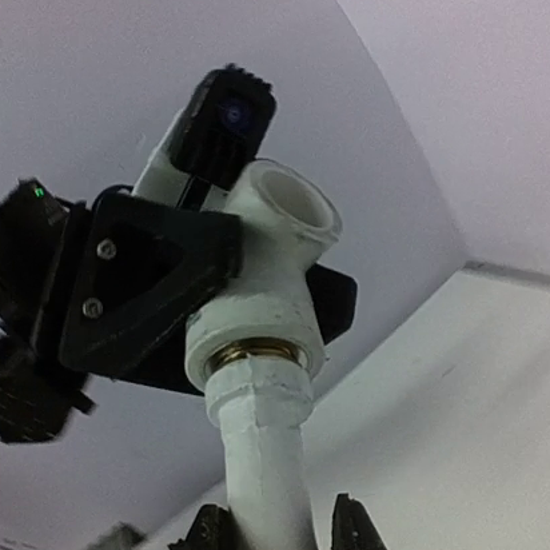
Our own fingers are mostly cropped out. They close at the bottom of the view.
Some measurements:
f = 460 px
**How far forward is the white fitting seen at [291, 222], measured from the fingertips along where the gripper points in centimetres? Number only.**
6.1

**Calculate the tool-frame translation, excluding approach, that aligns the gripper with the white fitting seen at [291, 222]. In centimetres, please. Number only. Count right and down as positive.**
(0.1, -4.9)

